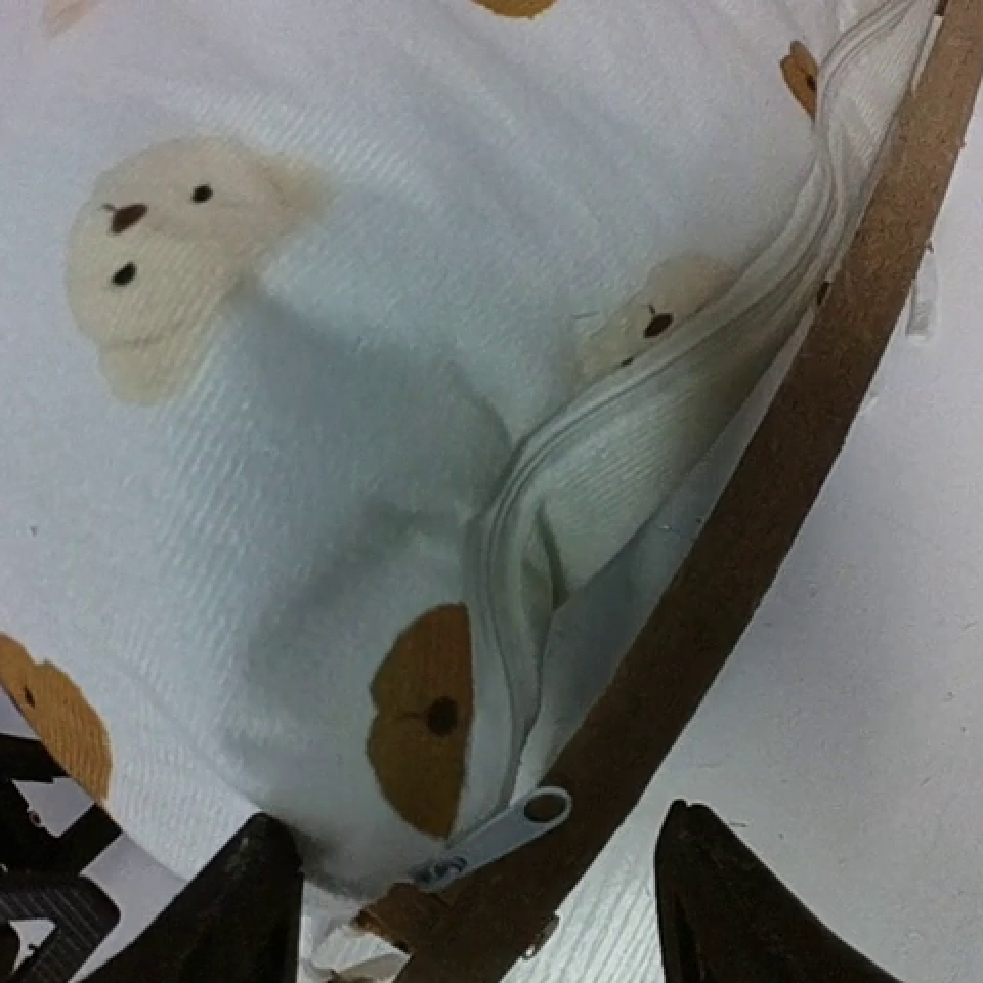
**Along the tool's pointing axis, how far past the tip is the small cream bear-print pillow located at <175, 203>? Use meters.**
The small cream bear-print pillow located at <175, 203> is 0.030 meters ahead.

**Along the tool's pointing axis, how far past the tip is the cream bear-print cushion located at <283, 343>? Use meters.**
The cream bear-print cushion located at <283, 343> is 0.017 meters ahead.

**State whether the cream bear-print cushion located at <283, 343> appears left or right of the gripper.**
Confirmed: left.

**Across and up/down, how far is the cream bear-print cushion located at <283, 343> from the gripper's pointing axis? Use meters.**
The sideways and vertical offset from the gripper's axis to the cream bear-print cushion located at <283, 343> is 0.023 meters left and 0.068 meters up.

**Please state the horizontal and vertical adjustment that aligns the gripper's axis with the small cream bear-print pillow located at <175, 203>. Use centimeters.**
To center the small cream bear-print pillow located at <175, 203> on the tool axis, the gripper moves 4.1 centimeters left and 8.6 centimeters up.

